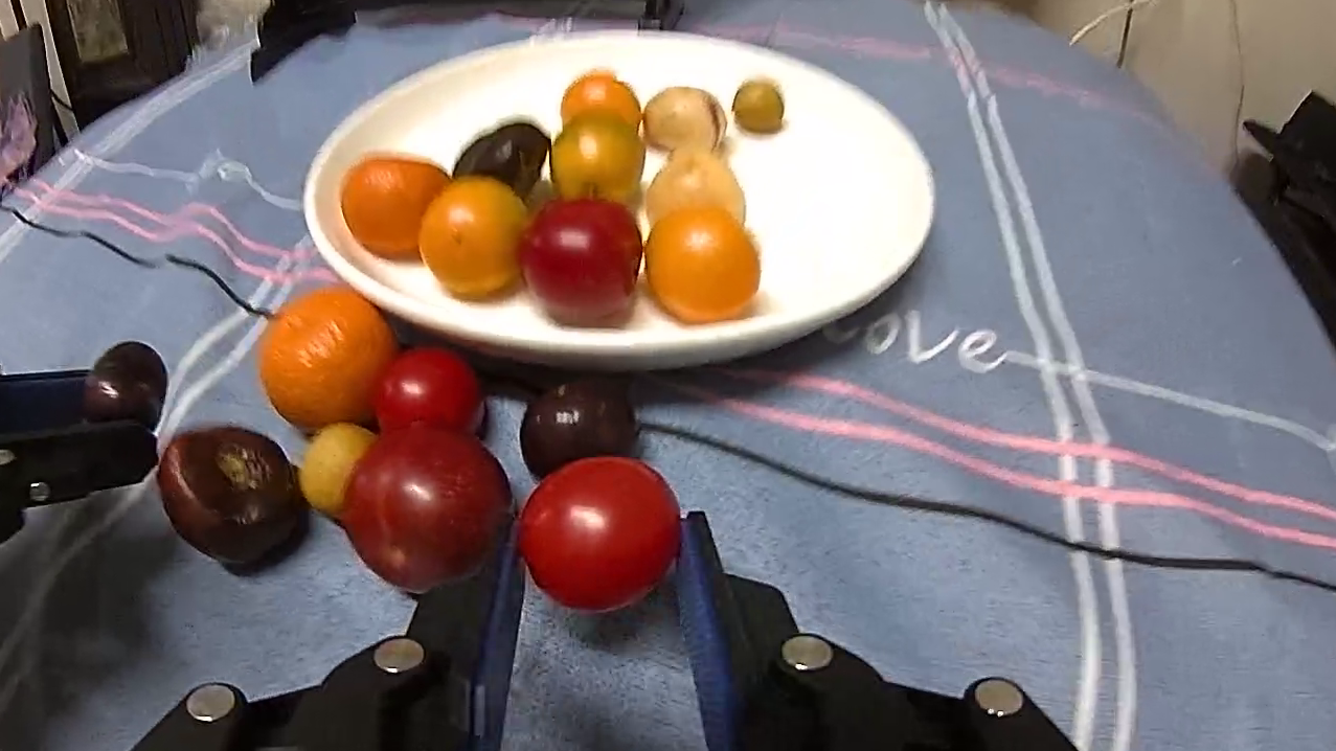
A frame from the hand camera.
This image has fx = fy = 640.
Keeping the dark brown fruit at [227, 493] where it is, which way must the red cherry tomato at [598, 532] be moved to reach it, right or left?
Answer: Left.
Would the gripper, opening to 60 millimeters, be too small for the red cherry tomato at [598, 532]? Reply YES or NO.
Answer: NO.
